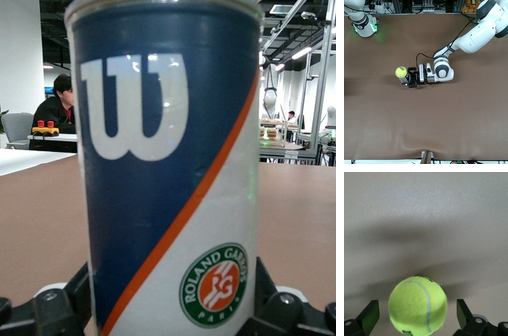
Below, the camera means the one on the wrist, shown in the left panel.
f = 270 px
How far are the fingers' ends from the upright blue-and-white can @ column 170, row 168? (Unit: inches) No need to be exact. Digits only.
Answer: 4
